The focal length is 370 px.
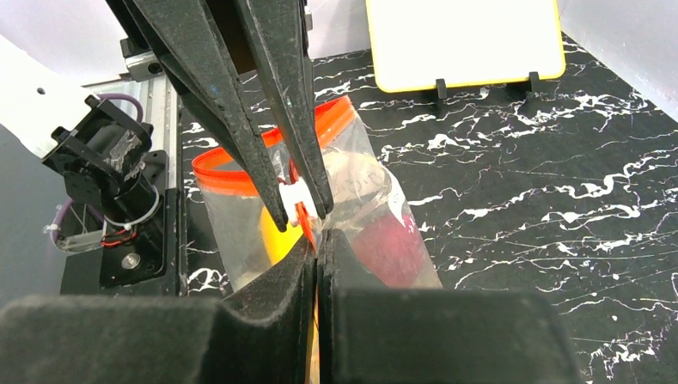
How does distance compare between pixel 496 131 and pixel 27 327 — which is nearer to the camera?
pixel 27 327

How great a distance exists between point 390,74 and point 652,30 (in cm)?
41.4

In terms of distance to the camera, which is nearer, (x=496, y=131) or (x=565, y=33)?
(x=496, y=131)

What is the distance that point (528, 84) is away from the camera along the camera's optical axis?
1.882 ft

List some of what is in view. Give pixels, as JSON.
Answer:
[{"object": "zip-top bag", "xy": [234, 215]}]

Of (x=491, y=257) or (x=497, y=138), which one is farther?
(x=497, y=138)

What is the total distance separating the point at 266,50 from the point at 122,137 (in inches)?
12.71

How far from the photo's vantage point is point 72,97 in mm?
342

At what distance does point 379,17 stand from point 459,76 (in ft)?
0.488

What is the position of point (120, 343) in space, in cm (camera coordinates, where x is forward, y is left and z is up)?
(3.1, 1.8, -1.3)

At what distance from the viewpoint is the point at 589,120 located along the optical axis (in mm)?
541

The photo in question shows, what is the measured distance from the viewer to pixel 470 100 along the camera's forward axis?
0.576 m

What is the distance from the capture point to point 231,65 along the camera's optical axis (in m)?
0.110

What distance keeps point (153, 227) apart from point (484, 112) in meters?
0.483

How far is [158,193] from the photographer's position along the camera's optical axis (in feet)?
1.506

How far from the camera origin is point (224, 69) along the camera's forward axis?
4.28 inches

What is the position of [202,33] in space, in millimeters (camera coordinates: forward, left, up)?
(105, 38, 45)

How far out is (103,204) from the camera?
15.51 inches
